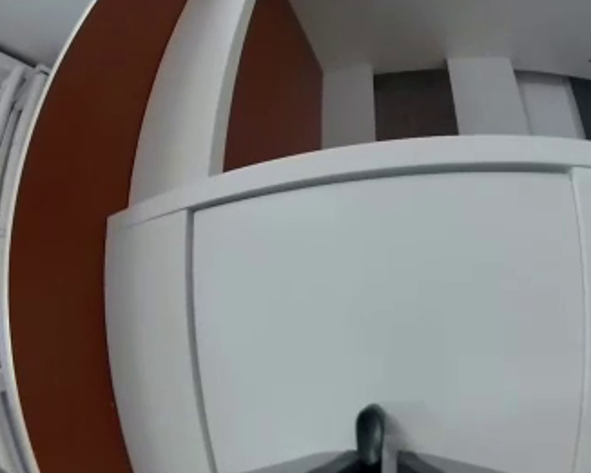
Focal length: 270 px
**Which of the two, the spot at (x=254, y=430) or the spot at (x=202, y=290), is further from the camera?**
The spot at (x=202, y=290)

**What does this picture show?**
A tilted close-up of a white panel set in a white frame, with reddish-brown surfaces behind it and a dark rounded object at the bottom edge.

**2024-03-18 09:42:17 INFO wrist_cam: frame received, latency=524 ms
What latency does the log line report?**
524 ms

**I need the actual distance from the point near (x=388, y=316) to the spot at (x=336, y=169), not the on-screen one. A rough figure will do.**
6 cm

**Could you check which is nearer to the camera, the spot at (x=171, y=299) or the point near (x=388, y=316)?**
The point near (x=388, y=316)

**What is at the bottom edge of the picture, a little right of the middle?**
It is a dark object with a rounded tip, likely part of the gripper.

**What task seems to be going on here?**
Possibly opening or closing a drawer or cabinet

